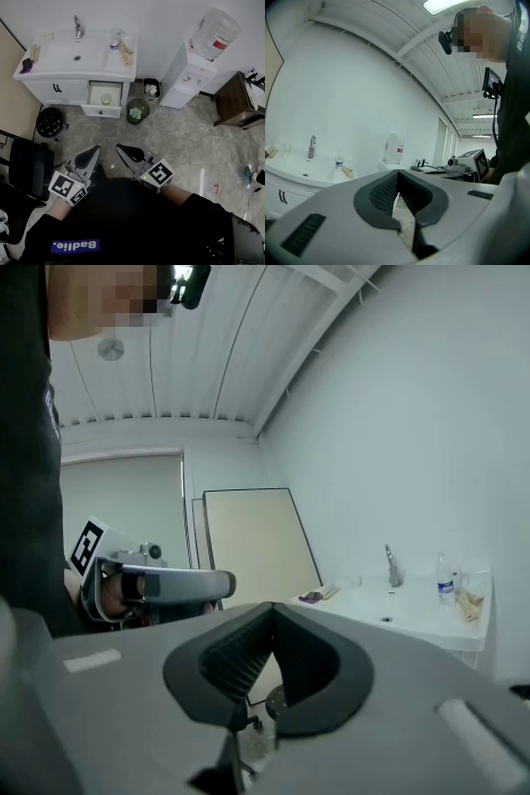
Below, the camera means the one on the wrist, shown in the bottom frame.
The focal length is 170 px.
Prompt: Can you tell how far pixel x=241, y=575 is from the camera (m)? Answer in JSON.
Response: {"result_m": 1.39}

Prompt: Measure the sink near x=418, y=608 to pixel x=355, y=580, straight line. [m] Answer in JSON.
Response: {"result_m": 0.47}

Prompt: In this picture, how far from the camera is pixel x=160, y=378 (m)? Answer in JSON.
Response: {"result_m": 1.21}

Prompt: What is the depth value of the sink near x=418, y=608 (m)? Answer in JSON.
Response: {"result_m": 0.65}

Prompt: Quick one: depth of pixel x=149, y=400 (m)? Answer in JSON.
Response: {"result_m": 1.41}

